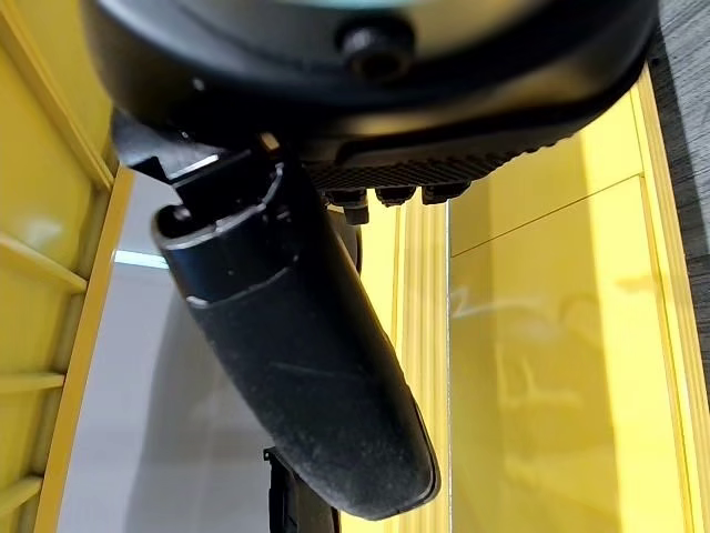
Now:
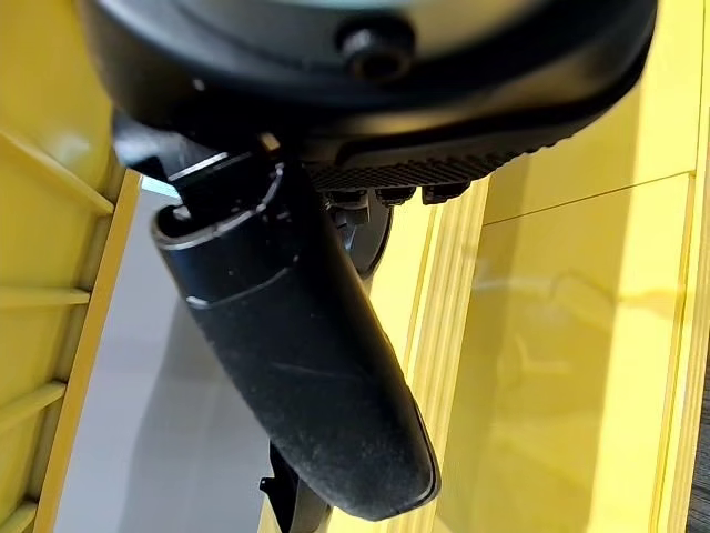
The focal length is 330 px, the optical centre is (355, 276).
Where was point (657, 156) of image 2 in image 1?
[605, 165]
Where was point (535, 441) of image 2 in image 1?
[551, 469]
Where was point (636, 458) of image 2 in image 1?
[656, 468]
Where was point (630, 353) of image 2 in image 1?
[625, 357]
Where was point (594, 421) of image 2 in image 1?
[605, 436]
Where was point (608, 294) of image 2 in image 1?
[589, 302]
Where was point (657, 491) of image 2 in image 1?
[685, 501]
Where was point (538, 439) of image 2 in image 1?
[554, 466]
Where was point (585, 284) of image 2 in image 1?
[565, 295]
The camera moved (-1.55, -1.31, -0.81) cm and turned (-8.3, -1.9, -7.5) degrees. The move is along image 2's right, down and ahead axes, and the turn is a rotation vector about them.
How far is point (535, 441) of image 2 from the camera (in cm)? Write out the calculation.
Match in image 1: (551, 469)
Lens distortion: small
Without the rotation = (551, 469) rotated by (8.3, 1.9, 7.5) degrees = (528, 435)
Shift in x = 528 - 535 = -7 px, too small to triangulate
Depth by eye ~ 53.6 cm
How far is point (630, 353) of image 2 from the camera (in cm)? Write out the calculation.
Match in image 1: (625, 357)
Lens distortion: small
Without the rotation = (625, 357) rotated by (8.3, 1.9, 7.5) degrees = (625, 344)
Shift in y = 344 - 353 = -9 px, too small to triangulate
Depth by eye ~ 44.2 cm
